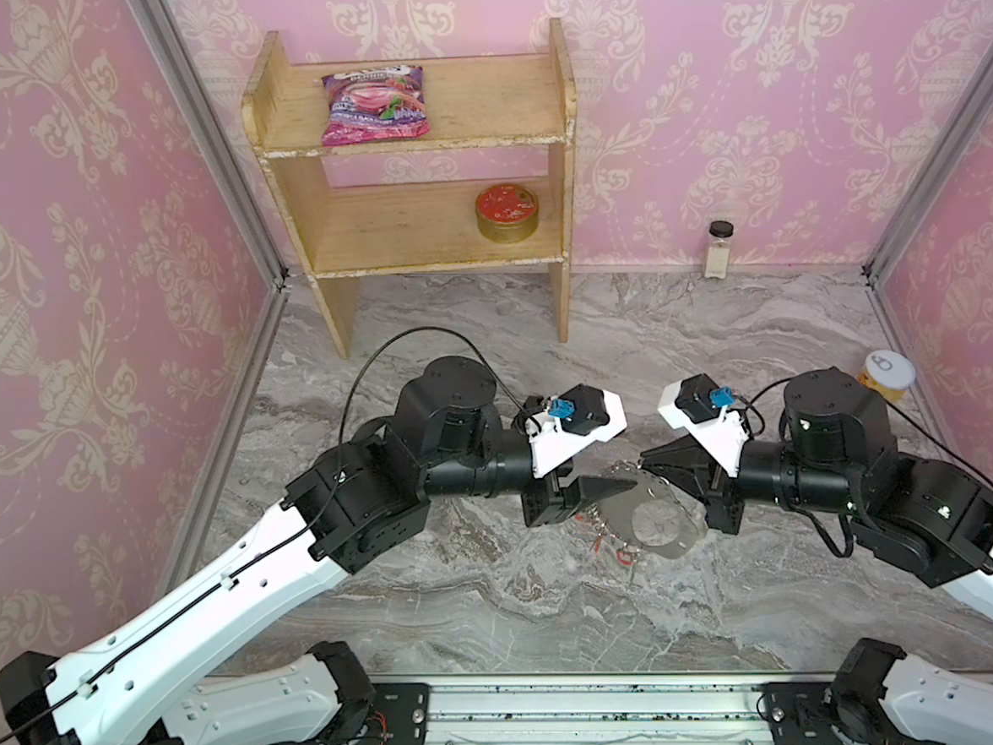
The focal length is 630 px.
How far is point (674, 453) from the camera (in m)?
0.595
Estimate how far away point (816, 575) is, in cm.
85.7
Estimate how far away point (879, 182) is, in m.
1.120
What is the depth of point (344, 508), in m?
0.451
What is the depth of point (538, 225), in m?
1.004
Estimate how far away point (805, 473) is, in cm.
52.5
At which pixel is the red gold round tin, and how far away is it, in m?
(506, 214), 0.965 m
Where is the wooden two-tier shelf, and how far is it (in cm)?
(344, 235), 99.0 cm
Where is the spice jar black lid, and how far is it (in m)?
(719, 231), 1.173 m
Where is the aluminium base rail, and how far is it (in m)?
(431, 715), 0.765 m
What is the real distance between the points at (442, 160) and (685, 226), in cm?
46.7
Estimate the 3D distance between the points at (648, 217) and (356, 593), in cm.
79.5
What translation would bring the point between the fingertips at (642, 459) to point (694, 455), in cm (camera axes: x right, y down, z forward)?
3.8, -1.7, -6.4
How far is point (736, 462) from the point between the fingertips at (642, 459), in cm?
10.8
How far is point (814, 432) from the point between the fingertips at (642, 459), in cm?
19.5
